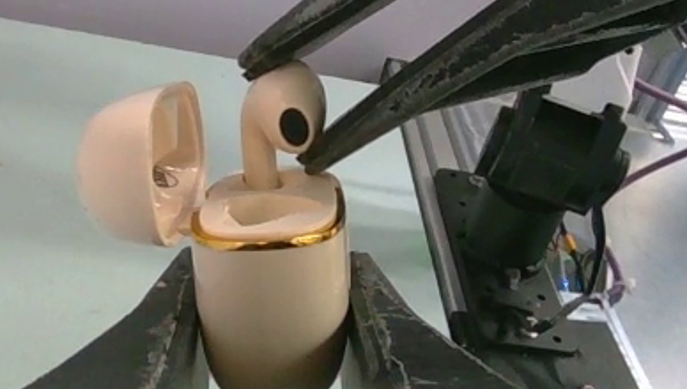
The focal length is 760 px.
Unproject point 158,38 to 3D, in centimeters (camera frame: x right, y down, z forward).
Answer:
(-19.7, -16.7, 79.4)

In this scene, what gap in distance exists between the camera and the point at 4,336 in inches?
16.71

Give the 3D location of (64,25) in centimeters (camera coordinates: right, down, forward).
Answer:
(-29.3, -17.8, 77.6)

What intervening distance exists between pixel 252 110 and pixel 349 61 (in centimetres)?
72.0

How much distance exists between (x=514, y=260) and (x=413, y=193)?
0.116m

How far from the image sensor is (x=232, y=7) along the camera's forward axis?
78.3cm

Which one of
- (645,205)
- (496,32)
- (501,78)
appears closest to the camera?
(496,32)

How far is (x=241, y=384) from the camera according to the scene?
0.107 meters

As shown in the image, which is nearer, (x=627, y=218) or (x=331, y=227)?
(x=331, y=227)

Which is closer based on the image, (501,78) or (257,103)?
(257,103)

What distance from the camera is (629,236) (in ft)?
2.198

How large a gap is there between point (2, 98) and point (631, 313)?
522 mm

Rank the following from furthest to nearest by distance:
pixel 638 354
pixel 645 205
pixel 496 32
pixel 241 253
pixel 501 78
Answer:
pixel 645 205, pixel 638 354, pixel 501 78, pixel 496 32, pixel 241 253

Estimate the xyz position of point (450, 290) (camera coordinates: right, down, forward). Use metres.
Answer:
(0.075, 0.069, 0.556)

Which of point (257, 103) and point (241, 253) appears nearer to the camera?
point (241, 253)

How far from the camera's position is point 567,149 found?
493 millimetres

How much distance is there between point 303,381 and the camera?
107mm

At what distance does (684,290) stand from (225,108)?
410 mm

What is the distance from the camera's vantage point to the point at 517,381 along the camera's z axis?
49.9cm

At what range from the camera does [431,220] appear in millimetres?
619

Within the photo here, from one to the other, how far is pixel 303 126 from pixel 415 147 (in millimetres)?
582

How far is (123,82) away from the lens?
2.207 feet

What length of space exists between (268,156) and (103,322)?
1.201ft
